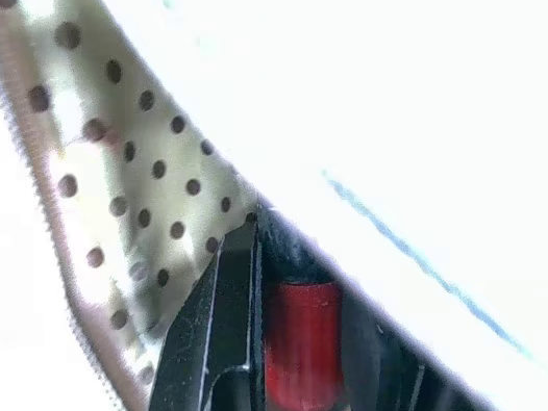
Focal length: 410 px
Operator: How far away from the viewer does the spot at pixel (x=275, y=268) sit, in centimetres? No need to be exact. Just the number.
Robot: 8
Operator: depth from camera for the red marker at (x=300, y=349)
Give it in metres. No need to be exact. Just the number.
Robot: 0.08
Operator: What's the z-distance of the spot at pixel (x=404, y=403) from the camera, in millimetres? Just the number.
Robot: 63
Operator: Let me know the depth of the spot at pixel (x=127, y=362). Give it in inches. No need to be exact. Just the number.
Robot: 4
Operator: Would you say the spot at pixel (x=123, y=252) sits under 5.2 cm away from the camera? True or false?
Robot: false
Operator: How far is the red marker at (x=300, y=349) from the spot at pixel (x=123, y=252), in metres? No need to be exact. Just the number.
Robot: 0.04
